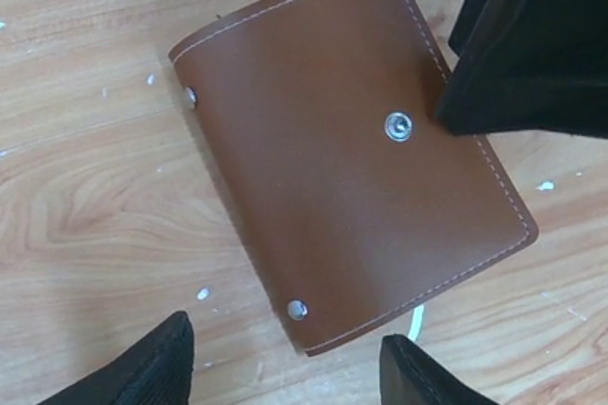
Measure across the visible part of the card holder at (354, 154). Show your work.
Real size ≈ 10.5 cm
Edge pixels: (261, 0), (424, 303)
Apparent size = √((424 − 261)² + (303 − 0)²) = 344 px
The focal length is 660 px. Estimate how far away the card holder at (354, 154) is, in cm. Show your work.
Distance from the camera = focal length × real size / apparent size = 660 × 10.5 / 344 = 20.1 cm
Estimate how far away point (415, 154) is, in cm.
20.3
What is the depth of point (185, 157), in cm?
20.8
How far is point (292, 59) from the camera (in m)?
0.20
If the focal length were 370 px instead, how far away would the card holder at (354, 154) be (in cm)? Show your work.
Distance from the camera = focal length × real size / apparent size = 370 × 10.5 / 344 = 11.3 cm
